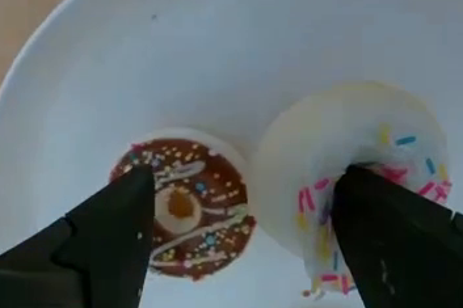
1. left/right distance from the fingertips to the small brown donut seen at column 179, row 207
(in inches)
Best guess: 0.6in to the left.
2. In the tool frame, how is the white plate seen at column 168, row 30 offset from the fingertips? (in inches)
Move the gripper 0.8in to the left, 1.2in up and 1.3in forward.
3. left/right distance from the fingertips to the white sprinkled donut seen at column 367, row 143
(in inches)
Best guess: 1.2in to the right.
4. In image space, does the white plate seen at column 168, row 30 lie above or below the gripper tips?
The white plate seen at column 168, row 30 appears above the gripper tips in the frame.
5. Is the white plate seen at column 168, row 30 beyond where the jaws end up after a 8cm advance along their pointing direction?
Nope
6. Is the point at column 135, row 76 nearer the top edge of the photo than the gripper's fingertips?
Yep.
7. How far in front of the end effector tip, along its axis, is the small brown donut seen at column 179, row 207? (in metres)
About 0.011m, forward only.
